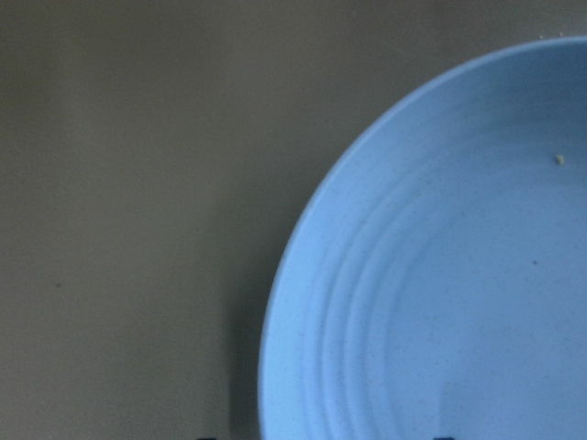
1. Camera-to-point at (121, 426) range?
A. 0.41 m
B. 0.25 m
C. 0.16 m
D. 0.66 m
C.
2. Camera-to-point at (26, 364) range?
A. 0.16 m
B. 0.34 m
A.
3. Camera-to-point at (485, 341) range?
A. 0.28 m
B. 0.16 m
C. 0.09 m
B.
4. Camera-to-point at (415, 82) range?
A. 0.12 m
B. 0.17 m
B.
5. Camera-to-point at (371, 402) range?
A. 0.03 m
B. 0.15 m
C. 0.09 m
D. 0.05 m
B.
6. Camera-to-point at (196, 14) range?
A. 0.10 m
B. 0.06 m
C. 0.27 m
D. 0.17 m
D.
7. distance from camera to the point at (400, 66)?
A. 0.74 m
B. 1.56 m
C. 0.17 m
D. 0.35 m
C.
8. What's the distance between the point at (485, 341) and the point at (196, 14)?
A. 0.08 m
B. 0.68 m
C. 0.17 m
D. 0.34 m
C.
